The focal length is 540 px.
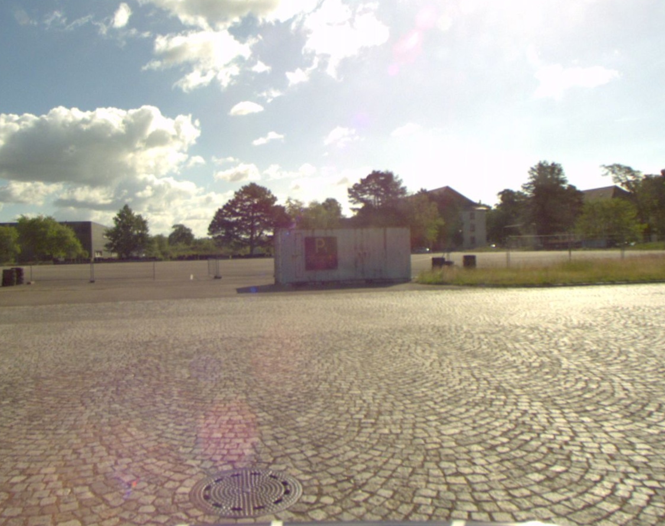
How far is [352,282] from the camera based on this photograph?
81.3 feet

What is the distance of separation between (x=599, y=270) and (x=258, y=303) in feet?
56.7

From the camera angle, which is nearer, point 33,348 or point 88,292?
point 33,348

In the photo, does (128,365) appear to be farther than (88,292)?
No

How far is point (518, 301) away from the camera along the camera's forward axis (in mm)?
16674

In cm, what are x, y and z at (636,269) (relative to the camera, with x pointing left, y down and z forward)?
(-1409, 27, 2708)

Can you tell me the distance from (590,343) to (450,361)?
9.82 feet

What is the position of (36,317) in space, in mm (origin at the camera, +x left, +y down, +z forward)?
(8524, 1541, 14595)

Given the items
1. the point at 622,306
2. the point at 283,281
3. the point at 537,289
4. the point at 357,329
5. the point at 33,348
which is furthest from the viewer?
the point at 283,281

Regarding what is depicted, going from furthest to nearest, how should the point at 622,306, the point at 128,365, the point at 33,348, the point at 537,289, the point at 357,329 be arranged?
the point at 537,289 → the point at 622,306 → the point at 357,329 → the point at 33,348 → the point at 128,365

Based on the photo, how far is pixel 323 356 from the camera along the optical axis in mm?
8581

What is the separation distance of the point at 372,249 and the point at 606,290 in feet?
30.6

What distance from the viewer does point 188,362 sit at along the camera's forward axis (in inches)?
319

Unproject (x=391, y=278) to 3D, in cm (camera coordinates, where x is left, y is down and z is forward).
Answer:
(-252, 69, 2520)

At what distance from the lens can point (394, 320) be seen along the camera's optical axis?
12.6 m

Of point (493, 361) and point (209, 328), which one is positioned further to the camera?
point (209, 328)

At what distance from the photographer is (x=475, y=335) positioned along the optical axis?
10.2 m

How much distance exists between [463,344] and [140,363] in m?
5.30

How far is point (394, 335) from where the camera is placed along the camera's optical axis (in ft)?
34.3

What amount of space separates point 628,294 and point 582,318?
709cm

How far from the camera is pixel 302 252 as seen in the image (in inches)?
952

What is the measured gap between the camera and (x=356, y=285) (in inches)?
977

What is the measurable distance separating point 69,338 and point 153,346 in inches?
91.5
